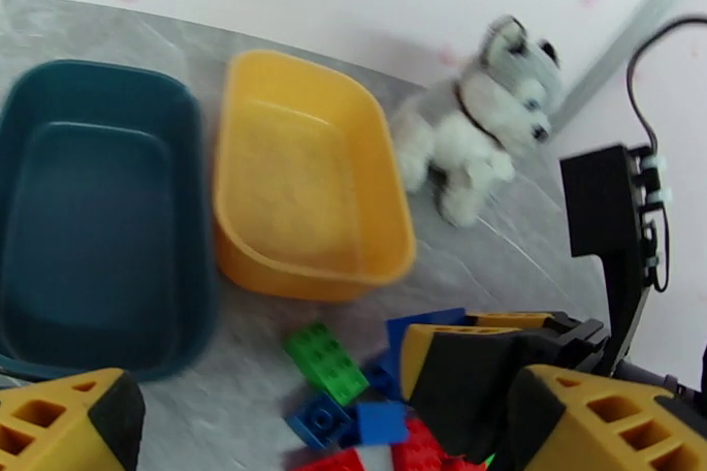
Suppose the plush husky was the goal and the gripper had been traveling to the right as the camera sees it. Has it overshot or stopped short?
Stopped short

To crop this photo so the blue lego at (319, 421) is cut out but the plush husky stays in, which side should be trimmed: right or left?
Left

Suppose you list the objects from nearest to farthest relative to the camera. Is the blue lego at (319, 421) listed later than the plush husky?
No

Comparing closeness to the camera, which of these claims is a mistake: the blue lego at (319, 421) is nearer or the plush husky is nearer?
The plush husky is nearer

